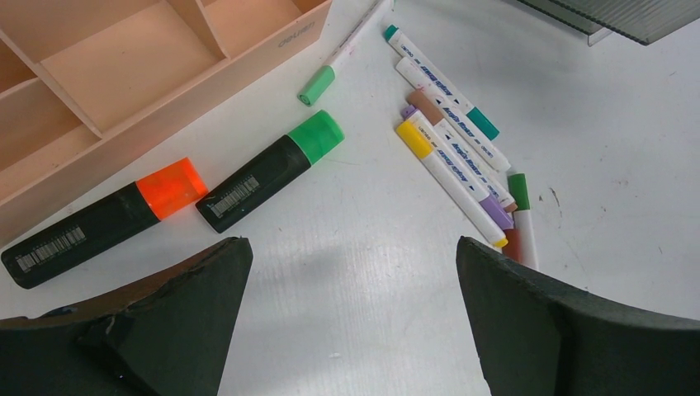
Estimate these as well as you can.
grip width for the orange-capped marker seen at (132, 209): 1.0 inches
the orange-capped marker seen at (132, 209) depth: 7.9 inches
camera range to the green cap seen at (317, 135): 9.5 inches
